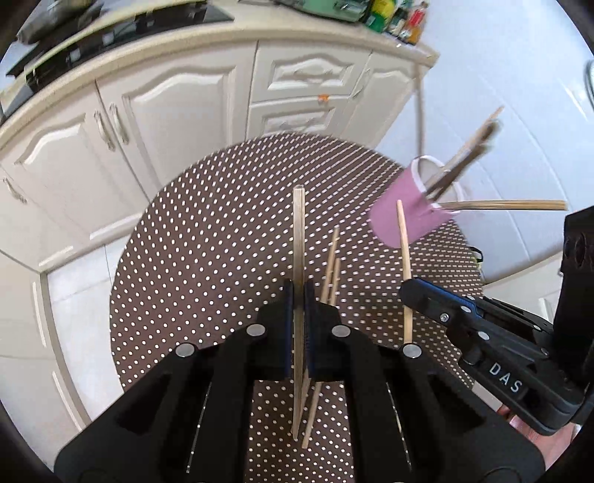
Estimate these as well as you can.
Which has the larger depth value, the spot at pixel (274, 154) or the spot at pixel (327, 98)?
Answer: the spot at pixel (327, 98)
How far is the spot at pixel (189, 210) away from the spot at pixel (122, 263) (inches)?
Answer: 4.2 in
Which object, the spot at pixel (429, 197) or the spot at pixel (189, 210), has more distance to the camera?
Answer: the spot at pixel (189, 210)
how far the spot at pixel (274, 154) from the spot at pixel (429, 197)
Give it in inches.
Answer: 8.5 in
